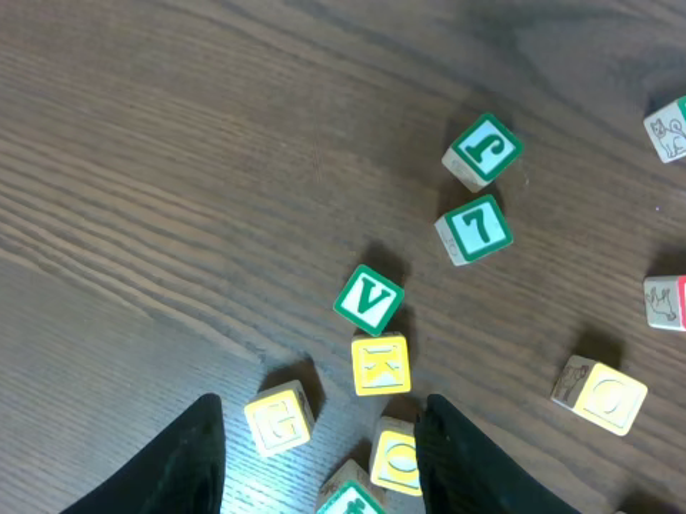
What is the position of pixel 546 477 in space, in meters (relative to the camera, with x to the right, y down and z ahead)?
(0.120, 0.130, 0.278)

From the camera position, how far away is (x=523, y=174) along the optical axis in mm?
292

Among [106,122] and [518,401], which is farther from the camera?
[106,122]

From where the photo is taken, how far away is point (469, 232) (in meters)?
0.260

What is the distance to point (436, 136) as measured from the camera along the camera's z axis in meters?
0.295

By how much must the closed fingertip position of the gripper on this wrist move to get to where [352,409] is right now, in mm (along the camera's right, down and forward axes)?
(12, 59, 189)

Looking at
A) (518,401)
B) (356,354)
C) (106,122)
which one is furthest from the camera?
(106,122)

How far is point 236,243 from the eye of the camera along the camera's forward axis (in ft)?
0.964

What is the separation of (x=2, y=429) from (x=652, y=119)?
451 mm

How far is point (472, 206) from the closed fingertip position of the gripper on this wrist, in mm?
193

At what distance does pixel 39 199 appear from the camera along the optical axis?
30.0 centimetres

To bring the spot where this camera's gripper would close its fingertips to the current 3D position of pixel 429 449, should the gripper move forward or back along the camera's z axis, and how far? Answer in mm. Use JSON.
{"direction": "back", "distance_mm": 22}

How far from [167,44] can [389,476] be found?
0.303 metres

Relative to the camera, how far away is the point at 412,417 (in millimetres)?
283

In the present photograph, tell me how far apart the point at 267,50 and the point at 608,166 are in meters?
0.226

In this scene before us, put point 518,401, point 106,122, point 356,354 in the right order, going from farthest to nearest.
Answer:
point 106,122
point 518,401
point 356,354

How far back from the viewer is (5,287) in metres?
0.296

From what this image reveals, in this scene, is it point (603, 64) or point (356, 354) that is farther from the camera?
point (603, 64)

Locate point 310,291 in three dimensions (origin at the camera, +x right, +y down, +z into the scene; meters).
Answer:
(-0.020, 0.022, 0.290)

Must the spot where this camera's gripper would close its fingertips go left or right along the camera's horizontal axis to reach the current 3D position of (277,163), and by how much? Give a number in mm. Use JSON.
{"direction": "left", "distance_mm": 36}

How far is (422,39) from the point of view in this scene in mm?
300

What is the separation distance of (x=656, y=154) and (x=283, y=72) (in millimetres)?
237

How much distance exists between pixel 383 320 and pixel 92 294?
0.190 metres

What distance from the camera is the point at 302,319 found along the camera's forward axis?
0.289m

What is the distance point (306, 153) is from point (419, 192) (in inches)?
2.97

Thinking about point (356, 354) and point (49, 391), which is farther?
point (49, 391)

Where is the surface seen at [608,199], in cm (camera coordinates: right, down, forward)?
(16.0, -3.5, 28.9)
